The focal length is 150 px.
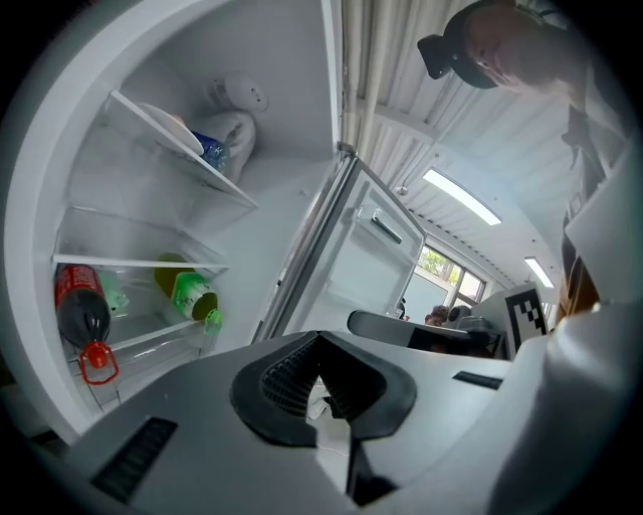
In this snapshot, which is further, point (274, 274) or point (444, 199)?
point (444, 199)

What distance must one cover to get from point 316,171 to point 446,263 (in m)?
4.041

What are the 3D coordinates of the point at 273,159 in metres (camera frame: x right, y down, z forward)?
(-0.144, -0.311, 0.420)

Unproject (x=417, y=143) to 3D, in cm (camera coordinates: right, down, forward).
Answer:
(120.1, -140.2, 140.4)

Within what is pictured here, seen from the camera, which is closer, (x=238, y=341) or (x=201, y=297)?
(x=201, y=297)

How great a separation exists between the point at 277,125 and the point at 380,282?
58.3 centimetres

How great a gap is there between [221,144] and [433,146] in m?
1.930

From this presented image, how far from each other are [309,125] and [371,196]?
0.263 metres

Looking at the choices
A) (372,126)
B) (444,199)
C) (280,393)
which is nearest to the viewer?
(280,393)

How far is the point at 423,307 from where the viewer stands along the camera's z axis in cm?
250.2

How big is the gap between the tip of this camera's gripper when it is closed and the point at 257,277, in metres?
0.349

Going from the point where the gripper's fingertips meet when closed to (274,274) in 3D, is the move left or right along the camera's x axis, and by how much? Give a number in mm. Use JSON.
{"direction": "left", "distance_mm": 130}

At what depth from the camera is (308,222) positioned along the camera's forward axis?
404mm

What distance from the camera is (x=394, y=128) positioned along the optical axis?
1.221 meters

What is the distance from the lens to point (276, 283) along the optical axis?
1.326ft

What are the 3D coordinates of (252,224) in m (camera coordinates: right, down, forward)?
(-0.194, -0.096, 0.416)

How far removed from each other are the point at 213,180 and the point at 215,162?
7.9 centimetres

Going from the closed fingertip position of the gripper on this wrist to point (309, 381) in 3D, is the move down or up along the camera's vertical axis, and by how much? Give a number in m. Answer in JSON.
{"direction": "down", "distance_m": 0.037}

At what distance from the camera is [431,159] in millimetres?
1491

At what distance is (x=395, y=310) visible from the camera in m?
0.573

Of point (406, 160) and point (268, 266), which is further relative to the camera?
point (406, 160)

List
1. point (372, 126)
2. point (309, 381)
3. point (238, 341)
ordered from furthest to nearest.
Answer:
1. point (372, 126)
2. point (238, 341)
3. point (309, 381)

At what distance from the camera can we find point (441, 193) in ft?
6.425

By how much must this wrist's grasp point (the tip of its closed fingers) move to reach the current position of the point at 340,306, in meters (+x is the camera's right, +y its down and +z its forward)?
(0.056, 0.098, 0.345)

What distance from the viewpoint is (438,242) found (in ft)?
9.598

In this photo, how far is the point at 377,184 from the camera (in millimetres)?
436

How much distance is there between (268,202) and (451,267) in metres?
4.265
